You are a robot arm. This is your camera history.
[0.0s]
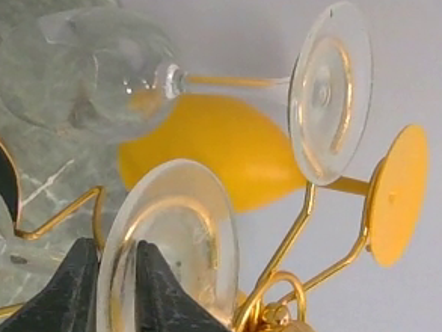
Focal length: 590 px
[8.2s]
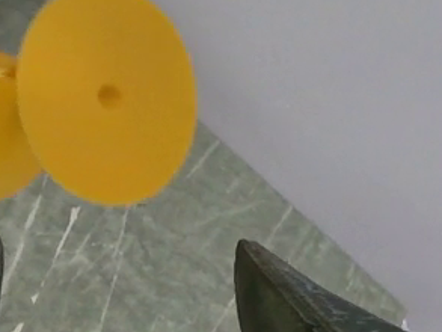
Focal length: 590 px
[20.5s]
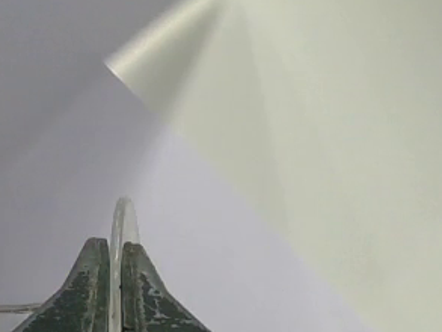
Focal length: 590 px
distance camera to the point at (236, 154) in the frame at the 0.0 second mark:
13.4 in
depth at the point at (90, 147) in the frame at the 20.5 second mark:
39.3 in
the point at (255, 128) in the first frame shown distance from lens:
13.7 in
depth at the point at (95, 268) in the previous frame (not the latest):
21.5 in
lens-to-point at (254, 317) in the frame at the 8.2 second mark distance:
5.1 in
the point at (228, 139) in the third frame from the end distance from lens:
13.5 in
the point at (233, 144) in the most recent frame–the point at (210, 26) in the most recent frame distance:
9.2 in
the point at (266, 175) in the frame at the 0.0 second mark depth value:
13.5 in
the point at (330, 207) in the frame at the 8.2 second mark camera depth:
28.6 in
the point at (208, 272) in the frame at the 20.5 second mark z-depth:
38.1 in
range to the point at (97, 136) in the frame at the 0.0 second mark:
11.7 in
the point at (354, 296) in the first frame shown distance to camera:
25.0 in
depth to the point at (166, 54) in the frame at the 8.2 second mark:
8.4 in
